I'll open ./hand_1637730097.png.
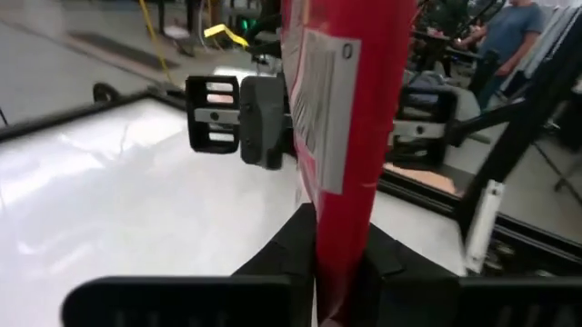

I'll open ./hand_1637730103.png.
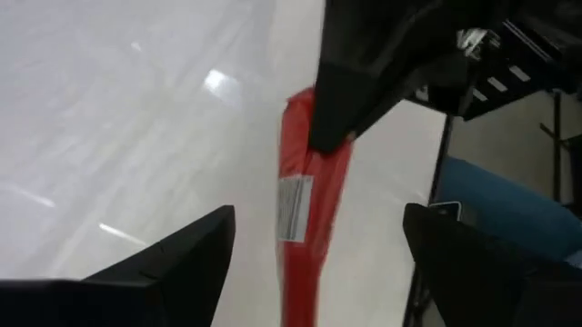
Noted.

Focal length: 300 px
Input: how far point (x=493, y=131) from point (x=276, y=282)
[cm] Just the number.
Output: 184.6
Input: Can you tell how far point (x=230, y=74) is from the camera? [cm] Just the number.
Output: 30.4
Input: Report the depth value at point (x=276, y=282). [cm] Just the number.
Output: 26.8
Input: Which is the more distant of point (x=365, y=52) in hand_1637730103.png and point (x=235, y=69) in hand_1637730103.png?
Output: point (x=235, y=69) in hand_1637730103.png
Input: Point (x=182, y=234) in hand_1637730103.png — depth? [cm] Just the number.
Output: 7.7
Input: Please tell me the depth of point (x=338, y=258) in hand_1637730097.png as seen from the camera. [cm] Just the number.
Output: 6.8
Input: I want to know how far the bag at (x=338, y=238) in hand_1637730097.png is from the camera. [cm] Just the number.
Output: 6.7
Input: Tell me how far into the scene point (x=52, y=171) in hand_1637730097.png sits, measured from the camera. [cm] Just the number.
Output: 44.3
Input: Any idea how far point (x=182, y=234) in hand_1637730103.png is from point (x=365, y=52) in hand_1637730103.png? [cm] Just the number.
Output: 9.0
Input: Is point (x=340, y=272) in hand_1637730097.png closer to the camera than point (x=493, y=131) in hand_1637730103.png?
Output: yes
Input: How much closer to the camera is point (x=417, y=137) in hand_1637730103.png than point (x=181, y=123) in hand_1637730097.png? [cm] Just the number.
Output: 27.9
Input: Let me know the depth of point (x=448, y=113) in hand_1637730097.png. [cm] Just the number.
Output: 18.6
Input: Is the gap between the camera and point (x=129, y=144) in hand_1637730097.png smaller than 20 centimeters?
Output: no
